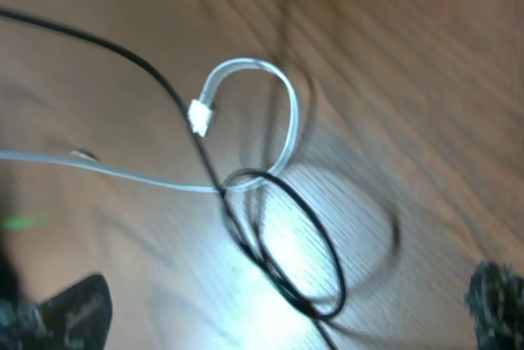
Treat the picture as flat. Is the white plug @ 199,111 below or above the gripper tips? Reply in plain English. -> In the picture, the white plug @ 199,111 is above the gripper tips.
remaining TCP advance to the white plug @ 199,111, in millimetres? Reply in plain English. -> The remaining forward travel before the fingers are even with the white plug @ 199,111 is 224 mm.
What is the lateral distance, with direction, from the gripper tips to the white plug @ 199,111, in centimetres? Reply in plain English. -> To line the gripper up with the white plug @ 199,111, it needs to move 6.9 cm to the left.
